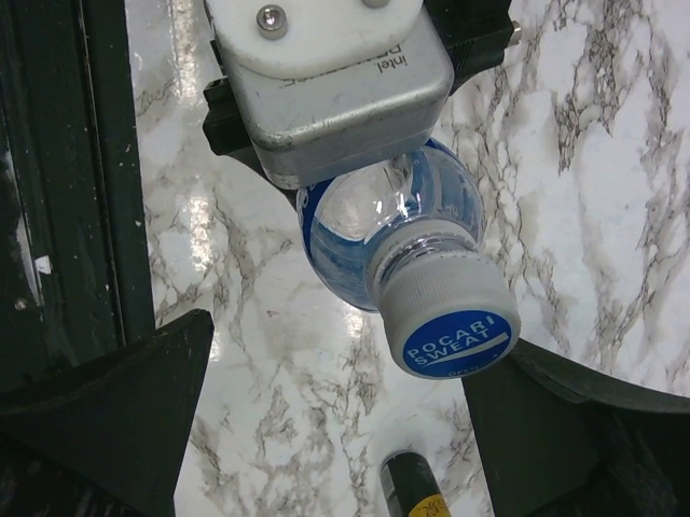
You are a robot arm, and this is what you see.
Q: how far is it the surface at <562, 126> to the surface at <273, 382>
Answer in centimetres. Just the number.
A: 36.8
Q: The surface at <123, 75> and the surface at <127, 290>: distance, in centimetres? Just the number.
A: 18.8
Q: how far behind the surface at <494, 380>, depth-wise, is the surface at <123, 75>, in centimetres? Just the number.
A: 22.9
Q: How far would I have to move to get from the surface at <494, 380> to the surface at <498, 402> in a straight line, in centimetres? Just the number.
A: 0.6
